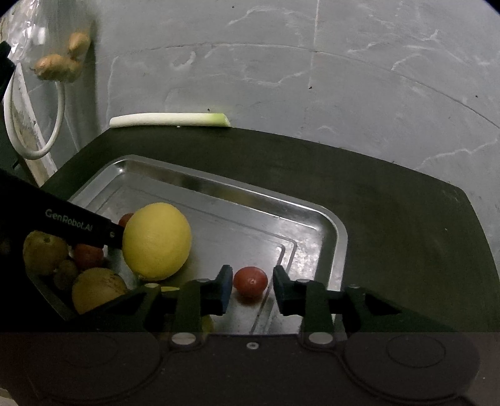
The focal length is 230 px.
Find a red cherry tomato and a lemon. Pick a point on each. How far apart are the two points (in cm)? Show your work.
Red cherry tomato: pixel (250, 280), depth ≈ 16.3 cm
Lemon: pixel (156, 241), depth ≈ 16.2 cm
Difference in the image plane ≈ 7.5 cm
Depth difference = 16.3 − 16.2 = 0.1 cm
Straight-line distance = √(difference in the image plane² + depth difference²) = √(7.5² + 0.1²) = 7.5 cm
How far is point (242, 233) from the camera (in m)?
0.224
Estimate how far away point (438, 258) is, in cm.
21.0
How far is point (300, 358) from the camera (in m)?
0.048
